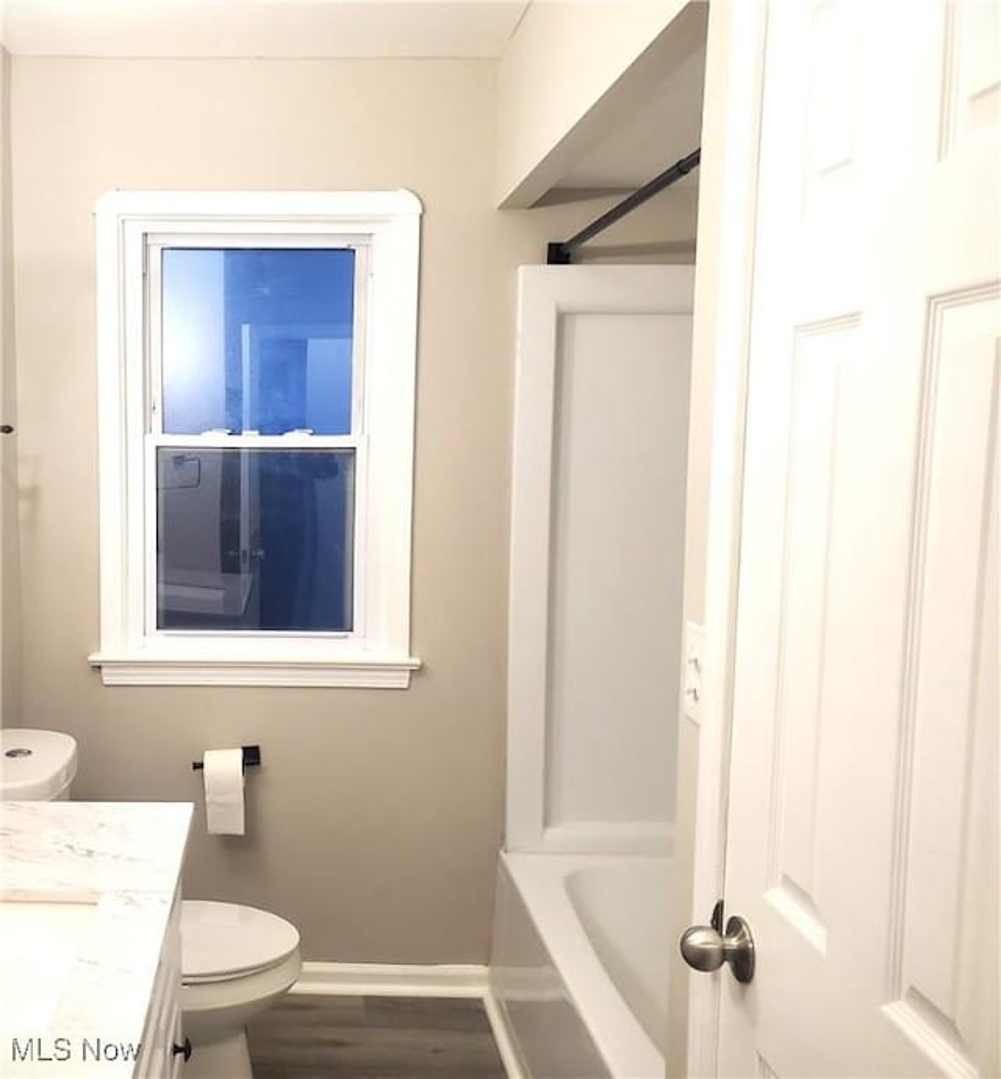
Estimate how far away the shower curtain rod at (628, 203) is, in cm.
253.4
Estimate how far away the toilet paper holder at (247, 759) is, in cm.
286.7
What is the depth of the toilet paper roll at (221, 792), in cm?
280.3
